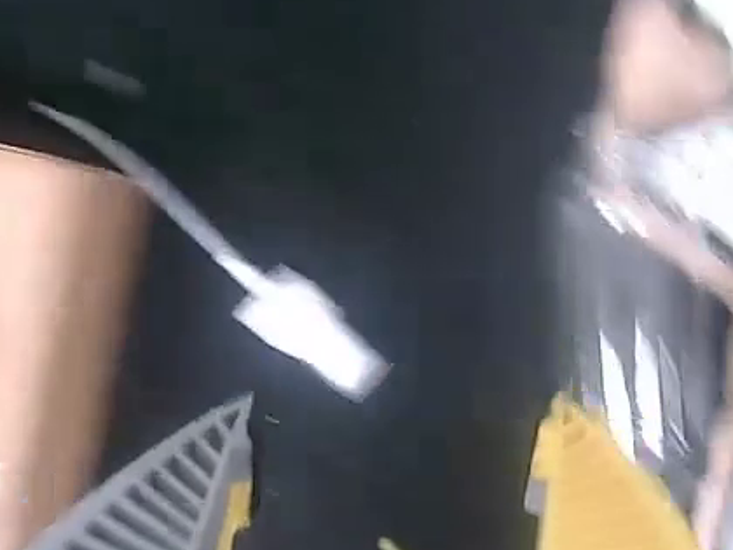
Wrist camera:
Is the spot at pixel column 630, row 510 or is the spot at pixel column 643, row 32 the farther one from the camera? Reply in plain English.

Of the spot at pixel column 630, row 510 and the spot at pixel column 643, row 32, the one farther from the camera is the spot at pixel column 643, row 32.

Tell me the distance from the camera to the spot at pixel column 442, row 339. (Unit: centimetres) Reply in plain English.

The spot at pixel column 442, row 339 has a depth from the camera of 27.6 centimeters.

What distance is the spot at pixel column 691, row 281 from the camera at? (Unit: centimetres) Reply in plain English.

From where the picture was taken, the spot at pixel column 691, row 281 is about 26.2 centimeters away.

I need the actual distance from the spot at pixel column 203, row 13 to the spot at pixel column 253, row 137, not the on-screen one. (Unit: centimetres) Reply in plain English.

The spot at pixel column 253, row 137 lies at a distance from the spot at pixel column 203, row 13 of about 5.0 centimeters.

